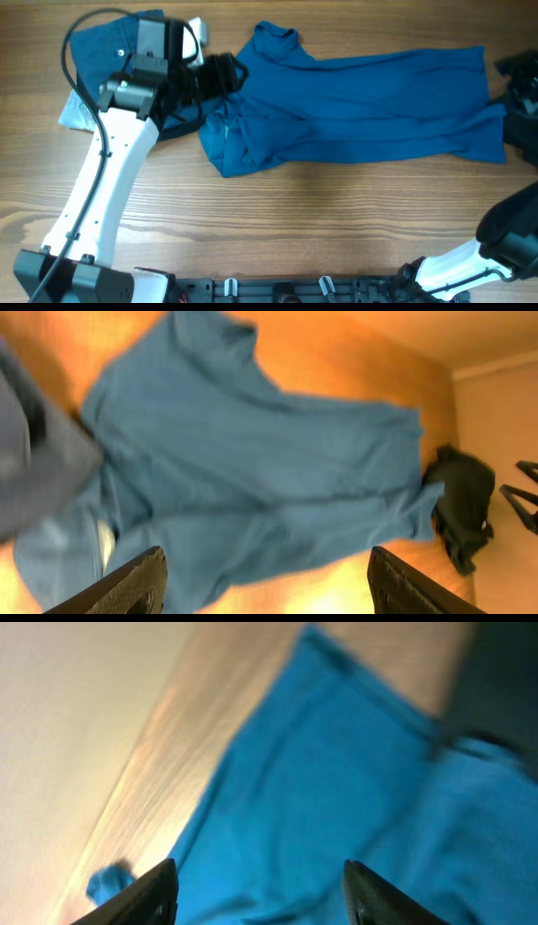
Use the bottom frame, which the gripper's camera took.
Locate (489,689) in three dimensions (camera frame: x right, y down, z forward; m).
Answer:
(0.171, -0.064, 0.207)

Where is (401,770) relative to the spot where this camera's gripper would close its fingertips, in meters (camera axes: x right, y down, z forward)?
(0.120, -0.037, 0.147)

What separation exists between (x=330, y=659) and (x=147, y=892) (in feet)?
0.883

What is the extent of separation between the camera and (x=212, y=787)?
0.367 metres

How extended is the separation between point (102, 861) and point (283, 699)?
0.479m

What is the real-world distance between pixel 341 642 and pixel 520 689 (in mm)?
149

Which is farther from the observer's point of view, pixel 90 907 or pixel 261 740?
pixel 90 907

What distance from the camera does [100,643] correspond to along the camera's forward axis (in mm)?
312

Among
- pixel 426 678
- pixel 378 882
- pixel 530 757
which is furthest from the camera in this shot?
pixel 426 678

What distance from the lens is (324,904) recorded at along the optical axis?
28.3 centimetres

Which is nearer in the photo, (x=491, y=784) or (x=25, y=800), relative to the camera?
(x=491, y=784)

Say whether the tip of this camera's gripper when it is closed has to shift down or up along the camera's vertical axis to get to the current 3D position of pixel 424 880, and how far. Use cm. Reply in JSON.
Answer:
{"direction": "down", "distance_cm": 5.8}

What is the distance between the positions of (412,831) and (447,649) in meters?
0.155

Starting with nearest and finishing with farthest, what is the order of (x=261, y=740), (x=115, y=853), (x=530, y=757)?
1. (x=530, y=757)
2. (x=261, y=740)
3. (x=115, y=853)

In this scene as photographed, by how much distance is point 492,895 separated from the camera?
0.685 ft

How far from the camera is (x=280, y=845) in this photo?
0.311 metres

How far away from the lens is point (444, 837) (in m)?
0.224

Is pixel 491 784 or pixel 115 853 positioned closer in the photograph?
pixel 491 784

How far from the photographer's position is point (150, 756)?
438 millimetres

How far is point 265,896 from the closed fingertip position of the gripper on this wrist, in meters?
0.255

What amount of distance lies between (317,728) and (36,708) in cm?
32.7

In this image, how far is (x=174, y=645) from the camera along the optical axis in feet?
1.223

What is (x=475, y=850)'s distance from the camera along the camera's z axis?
0.702ft

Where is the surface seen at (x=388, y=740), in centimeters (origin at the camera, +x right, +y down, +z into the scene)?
(11.1, -2.9, 24.7)

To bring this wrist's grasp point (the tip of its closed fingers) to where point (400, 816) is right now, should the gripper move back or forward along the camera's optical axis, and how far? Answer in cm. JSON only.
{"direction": "forward", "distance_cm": 14.8}

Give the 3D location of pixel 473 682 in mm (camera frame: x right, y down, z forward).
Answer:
(163, -71, 213)

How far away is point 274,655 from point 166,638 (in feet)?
0.507
